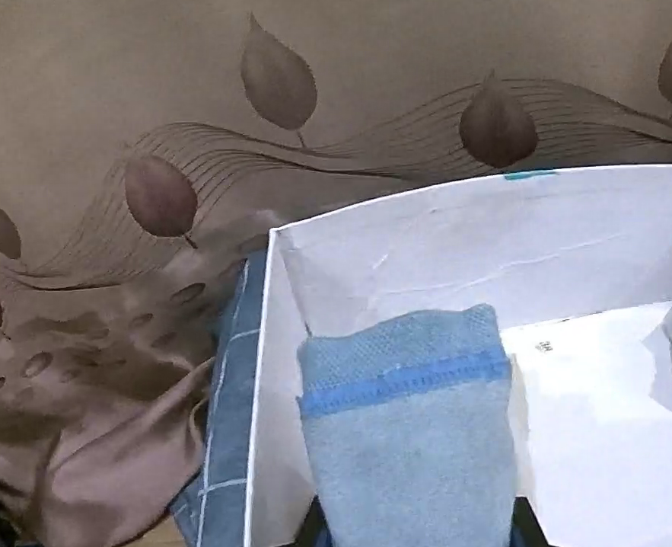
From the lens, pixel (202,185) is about 389 mm away.
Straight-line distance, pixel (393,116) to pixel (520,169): 112 mm.
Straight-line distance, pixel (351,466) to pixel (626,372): 228 mm.
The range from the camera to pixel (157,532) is 465 mm.
